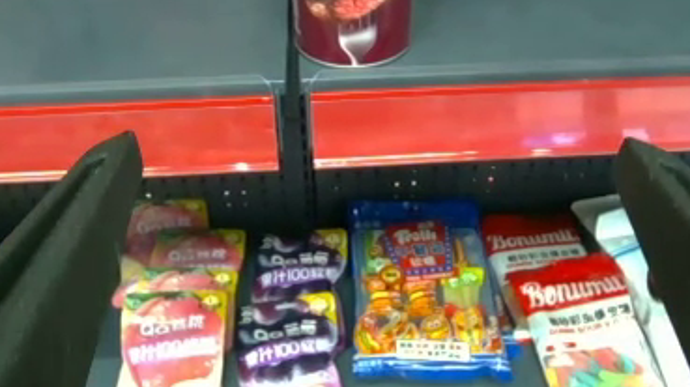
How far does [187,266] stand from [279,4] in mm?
407

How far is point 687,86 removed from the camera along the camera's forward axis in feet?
1.050

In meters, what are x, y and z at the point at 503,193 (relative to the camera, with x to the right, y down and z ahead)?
(0.207, 0.000, 0.799)

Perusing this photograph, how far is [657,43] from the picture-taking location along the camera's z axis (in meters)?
0.335

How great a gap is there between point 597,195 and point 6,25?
0.706m

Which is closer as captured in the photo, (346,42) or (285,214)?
(346,42)

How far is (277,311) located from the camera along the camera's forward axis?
683 mm

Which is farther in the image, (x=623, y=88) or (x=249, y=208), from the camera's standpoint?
(x=249, y=208)

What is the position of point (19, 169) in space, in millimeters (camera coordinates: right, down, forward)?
(-171, -13, 319)

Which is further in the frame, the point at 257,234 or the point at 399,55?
the point at 257,234

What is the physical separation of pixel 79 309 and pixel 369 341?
560 mm

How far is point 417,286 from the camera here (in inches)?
26.78

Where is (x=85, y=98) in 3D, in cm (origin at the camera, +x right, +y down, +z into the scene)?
(-13.3, -4.9, 31.1)

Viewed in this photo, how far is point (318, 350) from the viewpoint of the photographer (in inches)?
25.37

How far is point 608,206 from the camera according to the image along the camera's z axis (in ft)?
2.494

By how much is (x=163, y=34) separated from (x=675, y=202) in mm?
315

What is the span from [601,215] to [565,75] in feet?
1.528

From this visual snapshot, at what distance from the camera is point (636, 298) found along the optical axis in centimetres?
67.5

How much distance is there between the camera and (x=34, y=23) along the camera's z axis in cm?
37.2

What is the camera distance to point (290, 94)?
323mm

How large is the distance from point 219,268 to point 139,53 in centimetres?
40.5
